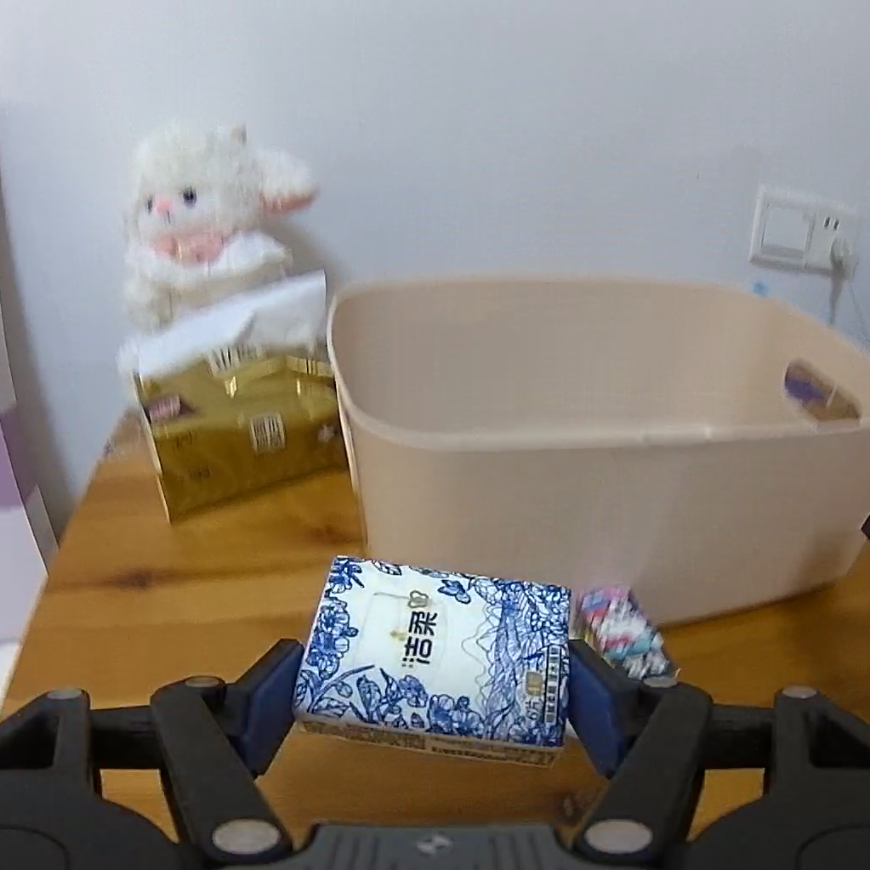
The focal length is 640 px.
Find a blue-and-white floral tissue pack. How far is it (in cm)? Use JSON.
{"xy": [433, 651], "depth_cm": 14.0}
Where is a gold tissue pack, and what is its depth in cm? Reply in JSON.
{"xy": [241, 430], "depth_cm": 36.6}
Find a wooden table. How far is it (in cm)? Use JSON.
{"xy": [230, 559], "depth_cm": 34.5}
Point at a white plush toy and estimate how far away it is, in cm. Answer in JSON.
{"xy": [202, 209], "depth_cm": 42.4}
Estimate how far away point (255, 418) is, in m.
0.369
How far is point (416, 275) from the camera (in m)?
0.600
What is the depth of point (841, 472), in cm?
24.6
